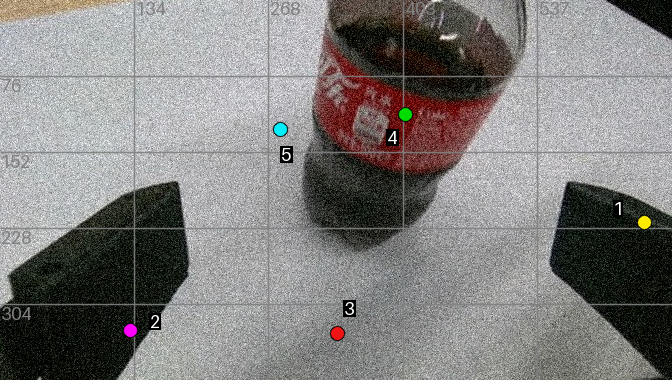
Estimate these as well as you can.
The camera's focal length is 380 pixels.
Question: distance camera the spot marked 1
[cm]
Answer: 7.0 centimeters

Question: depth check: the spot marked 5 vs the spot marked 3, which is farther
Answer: the spot marked 5

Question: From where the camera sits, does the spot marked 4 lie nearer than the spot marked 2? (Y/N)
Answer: N

